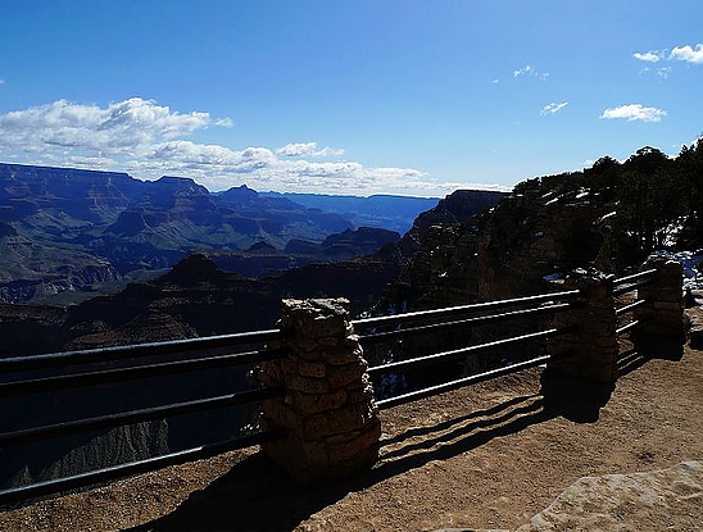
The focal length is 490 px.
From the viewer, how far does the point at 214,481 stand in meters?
4.10

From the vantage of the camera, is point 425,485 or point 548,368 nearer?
point 425,485

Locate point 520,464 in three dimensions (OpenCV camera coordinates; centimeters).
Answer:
(153, 181, 452)

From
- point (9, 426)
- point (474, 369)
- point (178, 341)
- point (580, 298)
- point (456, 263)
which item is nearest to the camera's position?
point (178, 341)

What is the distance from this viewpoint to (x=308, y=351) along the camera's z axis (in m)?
4.06

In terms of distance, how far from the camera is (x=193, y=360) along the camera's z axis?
416 cm

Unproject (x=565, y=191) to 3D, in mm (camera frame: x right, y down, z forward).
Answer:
(14944, -5214, 34900)

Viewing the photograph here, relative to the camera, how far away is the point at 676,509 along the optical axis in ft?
12.2

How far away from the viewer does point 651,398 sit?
21.2ft

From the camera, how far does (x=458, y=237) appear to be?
42266mm

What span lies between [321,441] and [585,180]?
38.4 metres

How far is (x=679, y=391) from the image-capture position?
673cm

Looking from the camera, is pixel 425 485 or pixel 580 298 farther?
pixel 580 298

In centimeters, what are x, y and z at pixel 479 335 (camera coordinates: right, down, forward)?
(769, 417, 2997)

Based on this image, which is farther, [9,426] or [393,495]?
[9,426]

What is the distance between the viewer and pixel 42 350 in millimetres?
74351

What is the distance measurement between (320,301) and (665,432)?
4.08 metres

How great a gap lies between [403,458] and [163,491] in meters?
2.07

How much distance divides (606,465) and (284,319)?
3201mm

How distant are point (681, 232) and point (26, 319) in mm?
87109

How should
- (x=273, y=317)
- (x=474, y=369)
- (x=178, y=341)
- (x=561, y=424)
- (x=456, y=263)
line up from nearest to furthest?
(x=178, y=341) → (x=561, y=424) → (x=474, y=369) → (x=456, y=263) → (x=273, y=317)

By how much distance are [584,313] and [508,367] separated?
59.7 inches

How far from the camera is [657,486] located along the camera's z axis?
407 cm
